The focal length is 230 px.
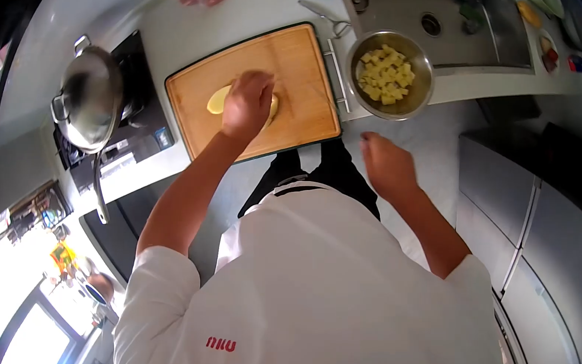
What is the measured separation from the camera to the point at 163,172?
73.3 cm

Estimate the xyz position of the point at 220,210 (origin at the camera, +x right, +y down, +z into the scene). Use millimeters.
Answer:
(-501, 200, 1557)

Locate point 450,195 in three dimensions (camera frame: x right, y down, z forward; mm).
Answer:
(1114, 80, 1302)

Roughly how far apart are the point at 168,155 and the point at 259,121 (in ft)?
1.72

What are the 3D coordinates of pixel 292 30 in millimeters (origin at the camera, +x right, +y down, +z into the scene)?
(3, -376, 475)

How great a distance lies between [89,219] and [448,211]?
235.1 centimetres

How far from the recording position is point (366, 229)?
0.29 metres

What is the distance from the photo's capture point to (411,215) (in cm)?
36.1

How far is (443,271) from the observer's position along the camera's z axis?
341mm

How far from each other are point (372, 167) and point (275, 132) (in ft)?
0.97

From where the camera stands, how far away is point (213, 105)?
538 millimetres

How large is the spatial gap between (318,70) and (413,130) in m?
0.93

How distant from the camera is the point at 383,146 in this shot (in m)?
0.36

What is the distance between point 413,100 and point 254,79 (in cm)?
42.1

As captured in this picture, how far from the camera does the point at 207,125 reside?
59.0cm

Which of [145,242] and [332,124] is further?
[332,124]

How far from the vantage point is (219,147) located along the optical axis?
39.7 cm

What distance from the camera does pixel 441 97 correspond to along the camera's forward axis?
507mm

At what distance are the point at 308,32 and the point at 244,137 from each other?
0.32 meters
